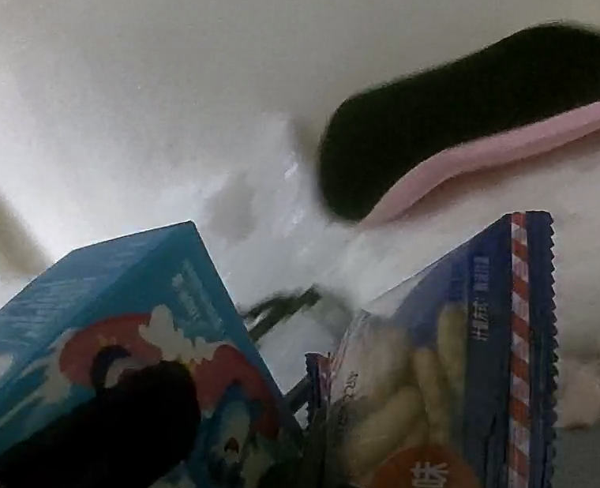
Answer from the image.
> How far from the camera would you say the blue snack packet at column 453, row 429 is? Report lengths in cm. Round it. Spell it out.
Eight centimetres
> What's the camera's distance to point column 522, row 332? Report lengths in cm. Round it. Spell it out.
Eight centimetres
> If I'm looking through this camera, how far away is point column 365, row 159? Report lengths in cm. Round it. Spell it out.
Forty-three centimetres
